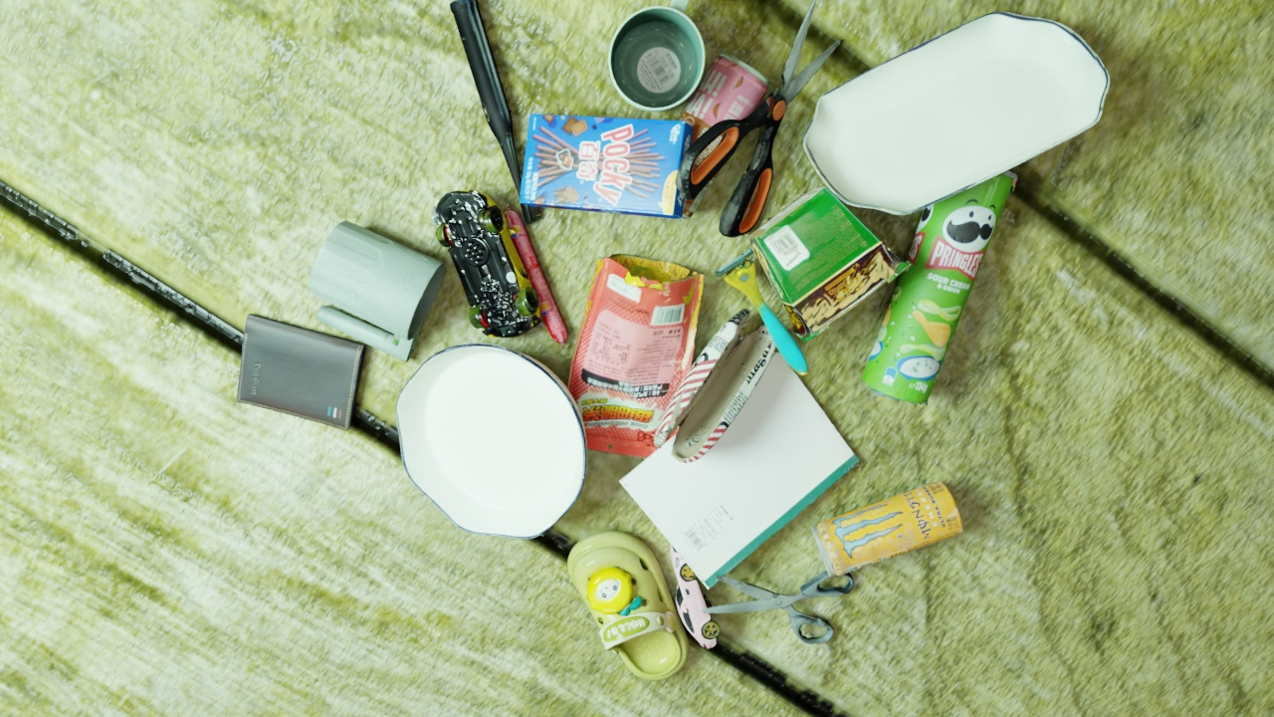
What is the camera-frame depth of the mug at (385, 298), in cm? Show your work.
Edge pixels: (315, 259), (431, 309)
Physical size parallel to the image plane ≈ 12.3 cm
Size in the image = sqrt((431 - 315)^2 + (309 - 259)^2) = 126 px
Focal length ≈ 910 px
Depth = focal length * physical size / size in the image = 910 * 12.3 / 126 = 88.8 cm
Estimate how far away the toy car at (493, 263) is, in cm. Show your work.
Edge pixels: (457, 190), (514, 336)
Physical size parallel to the image plane ≈ 15.2 cm
Size in the image = sqrt((514 - 457)^2 + (336 - 190)^2) = 157 px
Depth = focal length * physical size / size in the image = 910 * 15.2 / 157 = 88.1 cm
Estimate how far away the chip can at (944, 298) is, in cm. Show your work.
Edge pixels: (999, 174), (906, 402)
Physical size parallel to the image plane ≈ 23.7 cm
Size in the image = sqrt((999 - 906)^2 + (402 - 174)^2) = 246 px
Depth = focal length * physical size / size in the image = 910 * 23.7 / 246 = 87.7 cm
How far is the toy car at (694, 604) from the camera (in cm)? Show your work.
Edge pixels: (669, 548), (712, 647)
Physical size parallel to the image plane ≈ 11.6 cm
Size in the image = sqrt((712 - 669)^2 + (647 - 548)^2) = 108 px
Depth = focal length * physical size / size in the image = 910 * 11.6 / 108 = 97.7 cm
